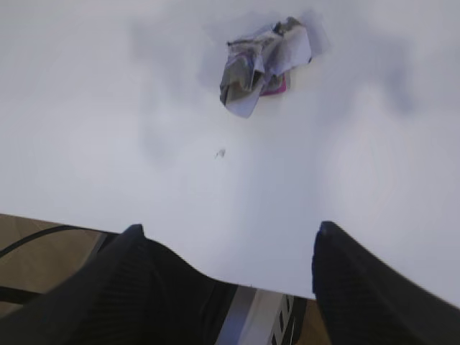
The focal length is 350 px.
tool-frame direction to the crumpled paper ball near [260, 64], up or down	up
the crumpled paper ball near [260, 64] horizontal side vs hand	right
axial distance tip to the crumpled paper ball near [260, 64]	0.085 m
